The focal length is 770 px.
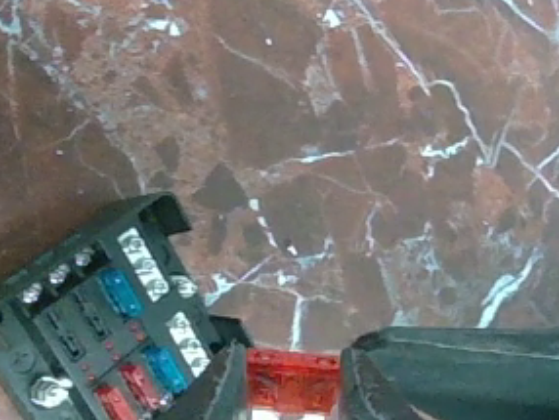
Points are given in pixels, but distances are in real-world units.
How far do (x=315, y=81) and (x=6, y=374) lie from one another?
22.1 centimetres

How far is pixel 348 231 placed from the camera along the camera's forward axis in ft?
1.37

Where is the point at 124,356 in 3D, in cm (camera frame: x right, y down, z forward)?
(-5.9, 5.6, 29.1)

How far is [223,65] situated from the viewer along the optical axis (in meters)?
0.37

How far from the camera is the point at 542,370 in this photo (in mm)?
160

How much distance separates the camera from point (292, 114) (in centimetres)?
39.6

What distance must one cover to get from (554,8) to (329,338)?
0.35m

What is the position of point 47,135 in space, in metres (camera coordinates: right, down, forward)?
(-0.091, -0.029, 0.305)

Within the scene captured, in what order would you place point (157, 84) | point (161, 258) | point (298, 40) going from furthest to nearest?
point (298, 40)
point (157, 84)
point (161, 258)

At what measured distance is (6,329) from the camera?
271 mm

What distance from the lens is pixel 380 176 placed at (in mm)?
440

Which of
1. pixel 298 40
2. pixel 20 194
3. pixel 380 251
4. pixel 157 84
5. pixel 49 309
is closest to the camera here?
pixel 49 309

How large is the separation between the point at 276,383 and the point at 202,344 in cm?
17.6

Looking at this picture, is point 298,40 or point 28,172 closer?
point 28,172

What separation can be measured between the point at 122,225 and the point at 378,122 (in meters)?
0.20

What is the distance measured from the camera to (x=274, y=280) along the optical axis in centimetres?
37.8

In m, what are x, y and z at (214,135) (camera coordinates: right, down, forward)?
(-0.030, -0.034, 0.360)

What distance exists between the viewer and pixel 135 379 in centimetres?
28.5

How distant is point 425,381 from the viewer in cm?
16.6

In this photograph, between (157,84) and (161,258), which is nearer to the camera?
(161,258)

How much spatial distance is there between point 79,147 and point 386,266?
0.645 feet

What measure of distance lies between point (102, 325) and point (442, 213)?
26.0 centimetres
